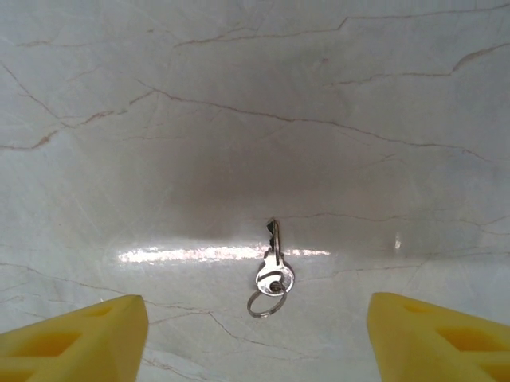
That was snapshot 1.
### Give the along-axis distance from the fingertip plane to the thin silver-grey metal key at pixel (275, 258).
Roughly 2.4 cm.

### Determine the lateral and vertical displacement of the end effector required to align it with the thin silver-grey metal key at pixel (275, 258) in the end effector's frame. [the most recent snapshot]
Right 0.7 cm / up 0.0 cm.

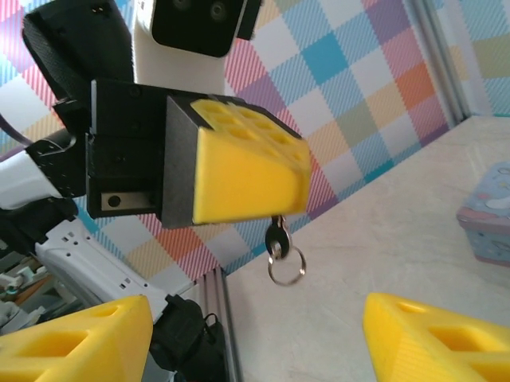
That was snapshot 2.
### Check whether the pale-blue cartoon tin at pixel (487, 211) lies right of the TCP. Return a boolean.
True

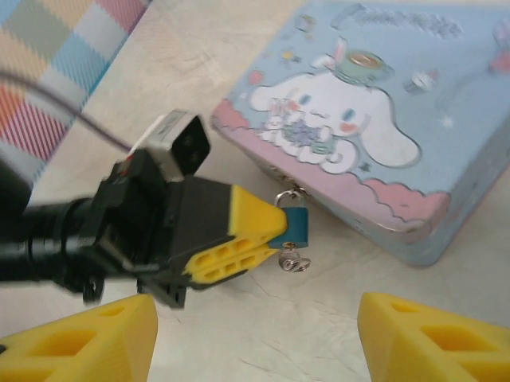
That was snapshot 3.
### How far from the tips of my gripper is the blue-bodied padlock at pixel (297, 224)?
Roughly 10.3 cm.

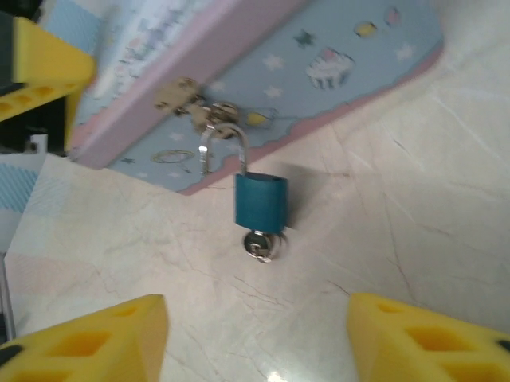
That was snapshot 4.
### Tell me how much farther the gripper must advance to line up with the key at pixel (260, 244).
Roughly 4.9 cm.

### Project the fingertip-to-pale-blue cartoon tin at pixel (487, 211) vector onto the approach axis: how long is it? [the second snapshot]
Roughly 26.5 cm.

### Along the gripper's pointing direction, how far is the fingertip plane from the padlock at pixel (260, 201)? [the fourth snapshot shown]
Roughly 4.8 cm.

